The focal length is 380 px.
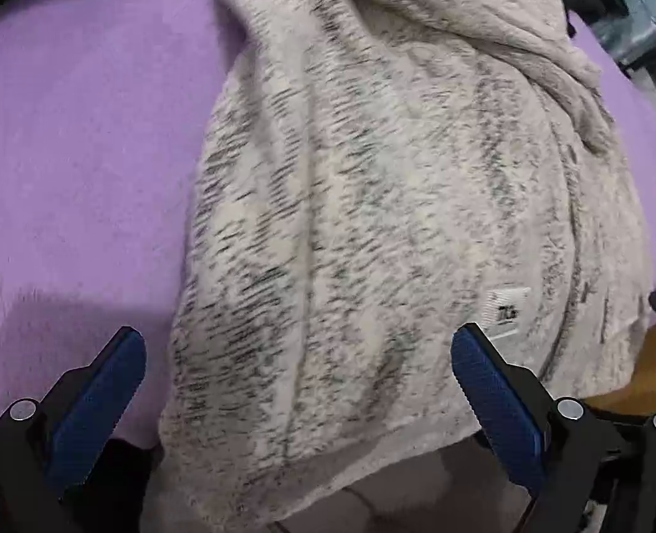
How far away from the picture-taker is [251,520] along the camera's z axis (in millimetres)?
146

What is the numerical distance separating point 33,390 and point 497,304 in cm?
20.1

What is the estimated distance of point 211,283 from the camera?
0.122 m

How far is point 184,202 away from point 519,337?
19.1cm

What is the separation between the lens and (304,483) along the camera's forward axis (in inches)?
5.60

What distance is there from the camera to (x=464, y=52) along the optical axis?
212 mm

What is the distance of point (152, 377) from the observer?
12.4 cm

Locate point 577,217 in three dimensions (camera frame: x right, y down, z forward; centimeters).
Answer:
(19.0, -3.2, 24.8)

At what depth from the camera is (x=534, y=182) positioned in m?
0.207

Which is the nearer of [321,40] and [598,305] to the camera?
[321,40]

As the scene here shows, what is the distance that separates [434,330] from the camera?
0.155 m

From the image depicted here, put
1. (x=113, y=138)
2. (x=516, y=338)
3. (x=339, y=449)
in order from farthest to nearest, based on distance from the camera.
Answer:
(x=516, y=338) > (x=339, y=449) > (x=113, y=138)

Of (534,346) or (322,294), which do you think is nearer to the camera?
(322,294)

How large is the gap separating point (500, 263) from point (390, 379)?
85 millimetres

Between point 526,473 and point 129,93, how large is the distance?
17.3 centimetres

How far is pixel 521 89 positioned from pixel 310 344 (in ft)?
0.721

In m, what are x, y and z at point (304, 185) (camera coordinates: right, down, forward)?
(-0.008, -0.027, 0.130)

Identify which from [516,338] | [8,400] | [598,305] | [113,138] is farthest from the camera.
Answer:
[598,305]

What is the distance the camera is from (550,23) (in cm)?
36.8

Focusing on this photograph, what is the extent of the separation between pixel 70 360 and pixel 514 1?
0.404 metres

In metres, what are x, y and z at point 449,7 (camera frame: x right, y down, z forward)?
(0.076, -0.151, 0.184)

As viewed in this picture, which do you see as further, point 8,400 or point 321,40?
point 321,40

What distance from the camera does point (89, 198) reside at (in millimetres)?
112
